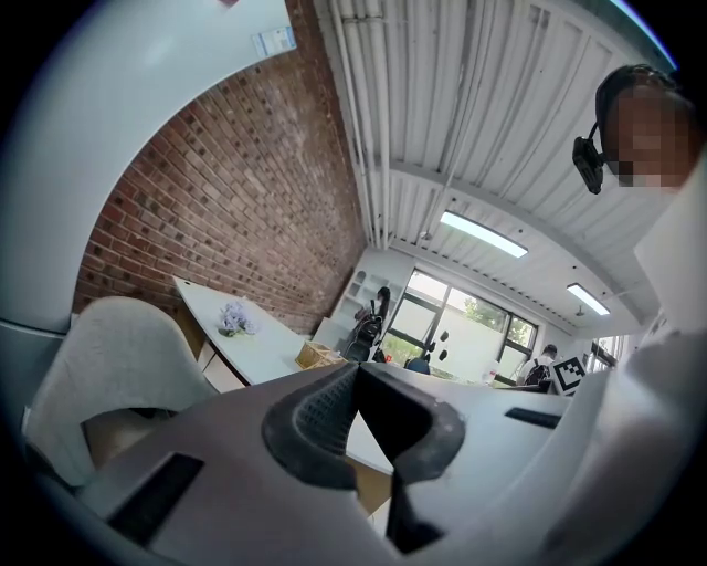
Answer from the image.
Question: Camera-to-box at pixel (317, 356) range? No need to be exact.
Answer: about 595mm

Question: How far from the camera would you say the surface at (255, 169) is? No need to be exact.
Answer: about 866mm

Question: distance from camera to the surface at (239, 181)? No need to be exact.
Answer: about 813mm

